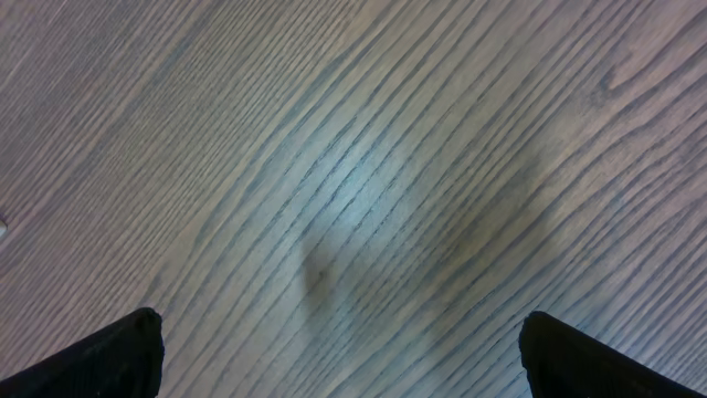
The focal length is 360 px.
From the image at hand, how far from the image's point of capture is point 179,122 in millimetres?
217

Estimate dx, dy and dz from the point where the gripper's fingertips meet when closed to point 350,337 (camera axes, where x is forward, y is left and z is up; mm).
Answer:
(102, 0, -42)

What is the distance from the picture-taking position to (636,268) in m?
0.175

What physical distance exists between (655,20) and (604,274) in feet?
0.423

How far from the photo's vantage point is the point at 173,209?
21.6 centimetres

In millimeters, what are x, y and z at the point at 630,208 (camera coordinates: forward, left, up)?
(176, -139, -5)

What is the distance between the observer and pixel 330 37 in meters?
0.203

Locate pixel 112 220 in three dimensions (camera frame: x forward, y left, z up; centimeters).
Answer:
(22.3, 14.9, -1.4)

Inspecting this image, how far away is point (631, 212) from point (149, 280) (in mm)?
269

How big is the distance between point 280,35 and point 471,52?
10.8cm

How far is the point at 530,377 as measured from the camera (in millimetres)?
91

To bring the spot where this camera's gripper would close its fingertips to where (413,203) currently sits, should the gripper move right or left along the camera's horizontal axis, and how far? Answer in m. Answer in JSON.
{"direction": "right", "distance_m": 0.034}

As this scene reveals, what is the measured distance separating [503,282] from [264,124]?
0.157m

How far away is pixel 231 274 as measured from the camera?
0.685 feet

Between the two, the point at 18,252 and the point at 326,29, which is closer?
the point at 326,29

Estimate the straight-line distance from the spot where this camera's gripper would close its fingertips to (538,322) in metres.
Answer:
0.048

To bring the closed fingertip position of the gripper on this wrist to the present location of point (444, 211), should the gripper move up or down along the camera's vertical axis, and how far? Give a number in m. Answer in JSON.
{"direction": "up", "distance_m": 0.027}

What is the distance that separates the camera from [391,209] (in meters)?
0.195

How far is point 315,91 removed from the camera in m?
0.203

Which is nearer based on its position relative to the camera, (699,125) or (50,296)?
(699,125)

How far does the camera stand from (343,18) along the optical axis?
202mm

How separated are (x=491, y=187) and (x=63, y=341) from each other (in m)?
0.277

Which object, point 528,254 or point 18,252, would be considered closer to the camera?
point 528,254

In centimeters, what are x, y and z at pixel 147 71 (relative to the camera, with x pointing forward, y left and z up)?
(22.2, 12.7, 7.9)

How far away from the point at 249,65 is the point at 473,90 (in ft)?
0.421
